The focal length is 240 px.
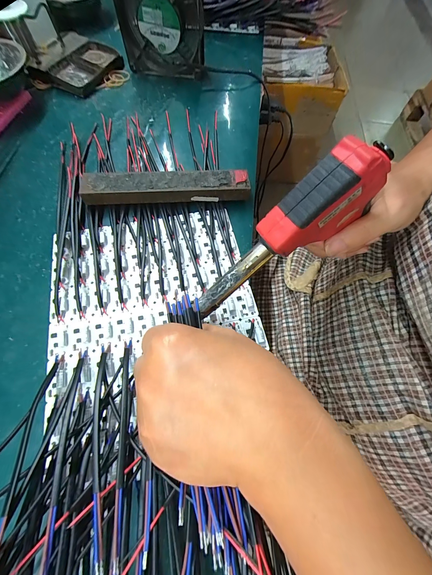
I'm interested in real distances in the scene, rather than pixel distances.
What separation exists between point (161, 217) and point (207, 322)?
13.9cm

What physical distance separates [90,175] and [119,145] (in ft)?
0.304

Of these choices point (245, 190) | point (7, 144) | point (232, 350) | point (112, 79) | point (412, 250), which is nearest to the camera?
point (232, 350)

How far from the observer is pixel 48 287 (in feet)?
0.795

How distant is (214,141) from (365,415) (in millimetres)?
378

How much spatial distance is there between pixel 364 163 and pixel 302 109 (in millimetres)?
1052

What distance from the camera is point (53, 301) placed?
234 mm

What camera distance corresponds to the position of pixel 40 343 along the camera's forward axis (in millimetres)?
220

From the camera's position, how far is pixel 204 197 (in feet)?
0.919

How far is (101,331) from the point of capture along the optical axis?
0.224 metres

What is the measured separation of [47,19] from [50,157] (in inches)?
9.37

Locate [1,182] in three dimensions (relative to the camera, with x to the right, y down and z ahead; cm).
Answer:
(-26.5, -13.0, 29.5)

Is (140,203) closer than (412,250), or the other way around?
(412,250)

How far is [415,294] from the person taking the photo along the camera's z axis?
19.9cm

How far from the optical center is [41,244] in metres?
0.263

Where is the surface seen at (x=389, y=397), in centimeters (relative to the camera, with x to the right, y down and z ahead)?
(16.0, 10.1, 22.0)

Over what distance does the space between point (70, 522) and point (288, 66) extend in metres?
1.366

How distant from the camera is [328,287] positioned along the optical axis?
0.304 meters

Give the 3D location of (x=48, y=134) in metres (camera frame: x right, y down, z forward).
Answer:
(-0.237, -0.218, 0.338)

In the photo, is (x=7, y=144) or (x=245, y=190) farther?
(x=7, y=144)

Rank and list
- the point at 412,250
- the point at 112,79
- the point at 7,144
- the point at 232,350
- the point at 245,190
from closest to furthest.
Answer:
1. the point at 232,350
2. the point at 412,250
3. the point at 245,190
4. the point at 7,144
5. the point at 112,79

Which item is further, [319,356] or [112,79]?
[112,79]

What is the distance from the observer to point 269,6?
0.447m
